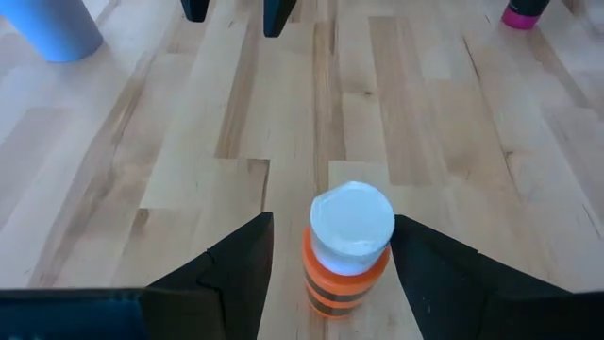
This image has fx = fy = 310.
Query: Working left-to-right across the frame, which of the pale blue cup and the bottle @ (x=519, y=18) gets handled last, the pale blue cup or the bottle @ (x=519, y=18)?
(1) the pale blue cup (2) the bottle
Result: 2
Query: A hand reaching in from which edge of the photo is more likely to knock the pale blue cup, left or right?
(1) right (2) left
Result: 2
